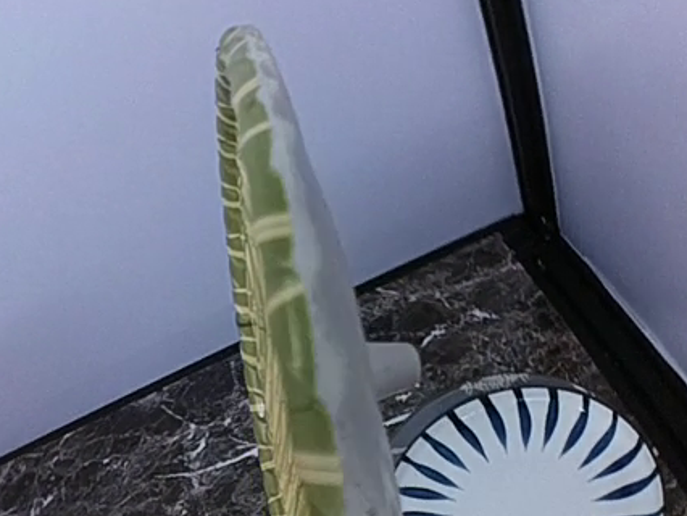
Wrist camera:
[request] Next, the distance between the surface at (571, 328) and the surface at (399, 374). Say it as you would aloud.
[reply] three hundred eighty-seven millimetres
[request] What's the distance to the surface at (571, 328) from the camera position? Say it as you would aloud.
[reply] four hundred sixty millimetres
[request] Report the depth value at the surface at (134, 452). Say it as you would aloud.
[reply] five hundred thirty-seven millimetres
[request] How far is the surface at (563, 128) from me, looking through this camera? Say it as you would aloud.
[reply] four hundred eighty millimetres
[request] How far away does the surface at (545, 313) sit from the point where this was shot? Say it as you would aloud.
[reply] four hundred seventy-eight millimetres
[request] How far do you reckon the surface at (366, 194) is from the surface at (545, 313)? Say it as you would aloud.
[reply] two hundred twelve millimetres
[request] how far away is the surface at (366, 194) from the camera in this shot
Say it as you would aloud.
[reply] five hundred fifty-six millimetres
